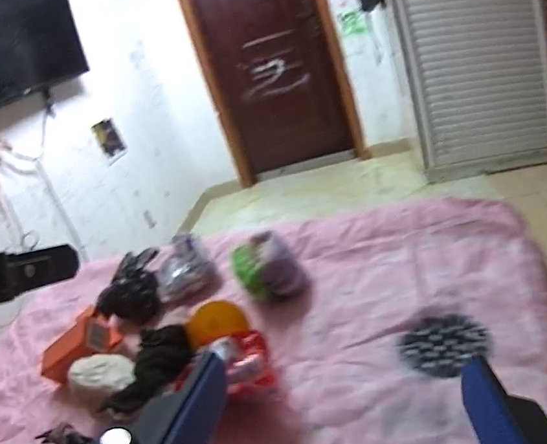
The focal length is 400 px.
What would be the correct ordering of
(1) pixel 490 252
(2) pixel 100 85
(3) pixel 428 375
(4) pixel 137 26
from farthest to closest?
(4) pixel 137 26 > (2) pixel 100 85 > (1) pixel 490 252 > (3) pixel 428 375

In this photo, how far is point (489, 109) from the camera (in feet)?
5.805

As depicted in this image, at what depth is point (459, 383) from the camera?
0.173 meters

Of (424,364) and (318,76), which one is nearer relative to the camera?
(424,364)

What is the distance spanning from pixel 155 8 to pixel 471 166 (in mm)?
2229

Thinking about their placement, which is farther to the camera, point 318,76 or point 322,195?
point 318,76

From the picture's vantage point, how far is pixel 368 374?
0.201 meters

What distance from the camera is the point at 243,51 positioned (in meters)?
2.507

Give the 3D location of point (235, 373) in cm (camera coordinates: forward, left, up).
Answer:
(19.2, 2.1, -7.6)

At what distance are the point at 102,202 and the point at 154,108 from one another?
913mm

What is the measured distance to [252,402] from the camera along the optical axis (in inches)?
8.43

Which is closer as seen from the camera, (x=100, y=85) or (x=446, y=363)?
(x=446, y=363)

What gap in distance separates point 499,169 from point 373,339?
2059 mm

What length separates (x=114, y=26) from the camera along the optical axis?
6.741 ft

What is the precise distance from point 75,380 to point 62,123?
5.499ft

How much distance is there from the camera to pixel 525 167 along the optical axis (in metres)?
1.845

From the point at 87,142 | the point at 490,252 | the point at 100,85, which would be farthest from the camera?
the point at 100,85

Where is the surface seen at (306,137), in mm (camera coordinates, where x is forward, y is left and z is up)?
(2717, -217, 586)

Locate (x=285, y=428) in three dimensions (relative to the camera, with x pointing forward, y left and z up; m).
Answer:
(0.191, -0.003, -0.108)

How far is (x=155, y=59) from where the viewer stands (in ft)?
8.217

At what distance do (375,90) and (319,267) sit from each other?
2359 millimetres

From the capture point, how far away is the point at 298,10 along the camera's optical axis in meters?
2.352

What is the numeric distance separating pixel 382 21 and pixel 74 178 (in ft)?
5.565
